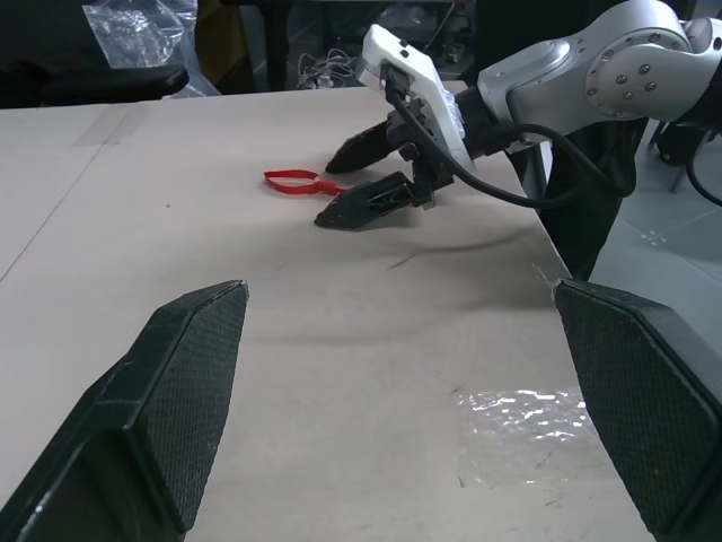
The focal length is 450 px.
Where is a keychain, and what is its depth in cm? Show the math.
Position in the image: (296, 182)
Edge pixels: (265, 182), (333, 182)
Apparent size = 333 - 265 = 68 px
Physical size ~ 6.0 cm
Depth = focal length * physical size / apparent size = 450 * 6.0 / 68 = 39.7 cm
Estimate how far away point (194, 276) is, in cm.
29.9
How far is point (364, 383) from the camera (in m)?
0.232
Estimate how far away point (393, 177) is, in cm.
32.0
